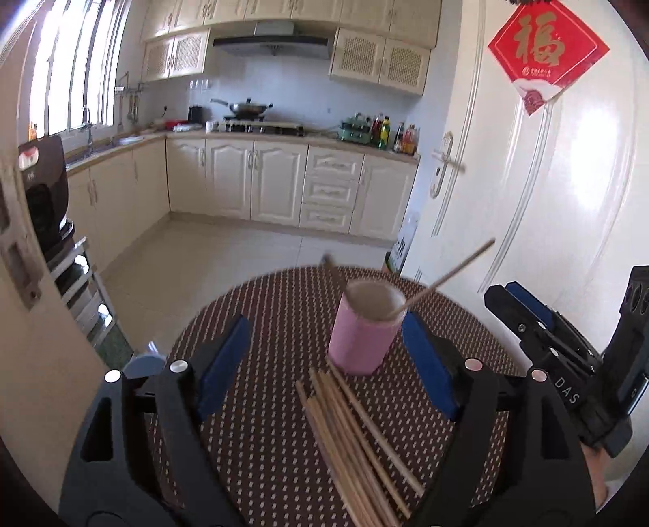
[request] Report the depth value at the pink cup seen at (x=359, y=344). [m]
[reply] 0.274 meters
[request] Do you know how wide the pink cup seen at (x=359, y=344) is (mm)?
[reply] 72 millimeters
